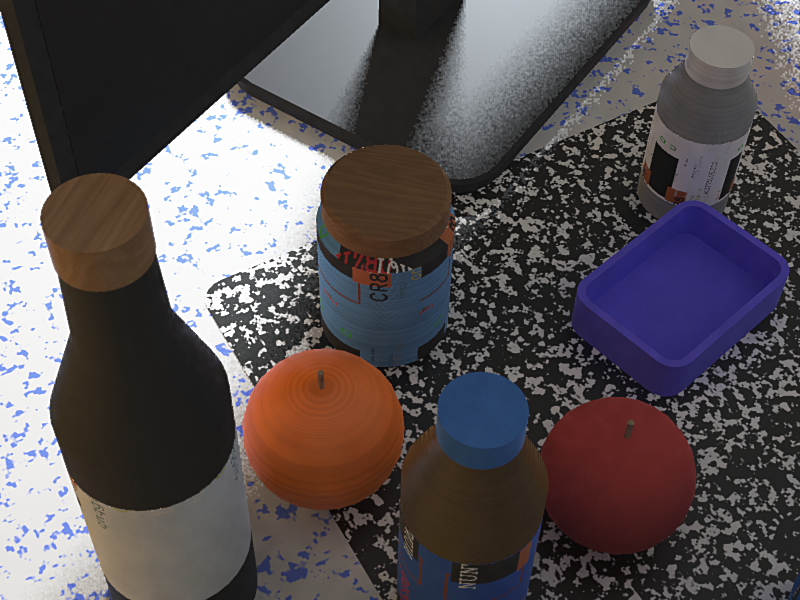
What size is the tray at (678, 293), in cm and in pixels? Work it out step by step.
True size ~ 6.9 cm
Endpoints: (632, 241), (728, 349)
Apparent size = sqrt((728 - 632)**2 + (349 - 241)**2) = 144 px
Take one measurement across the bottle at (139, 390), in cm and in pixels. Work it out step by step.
True size ~ 5.8 cm
Endpoints: (50, 404), (227, 378)
Apparent size = sqrt((227 - 50)**2 + (404 - 378)**2) = 179 px
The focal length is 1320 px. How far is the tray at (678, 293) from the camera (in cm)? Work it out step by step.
Depth = focal length * true size / apparent size = 1320 * 6.9 / 144 = 63.2 cm
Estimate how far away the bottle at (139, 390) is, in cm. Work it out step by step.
Depth = focal length * true size / apparent size = 1320 * 5.8 / 179 = 42.8 cm
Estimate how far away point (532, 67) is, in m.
0.74
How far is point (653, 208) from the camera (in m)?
0.68
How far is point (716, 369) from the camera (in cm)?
62.3
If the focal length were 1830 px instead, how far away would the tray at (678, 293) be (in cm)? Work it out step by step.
Depth = focal length * true size / apparent size = 1830 * 6.9 / 144 = 87.7 cm
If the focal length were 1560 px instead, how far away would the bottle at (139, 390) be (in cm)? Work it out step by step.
Depth = focal length * true size / apparent size = 1560 * 5.8 / 179 = 50.5 cm
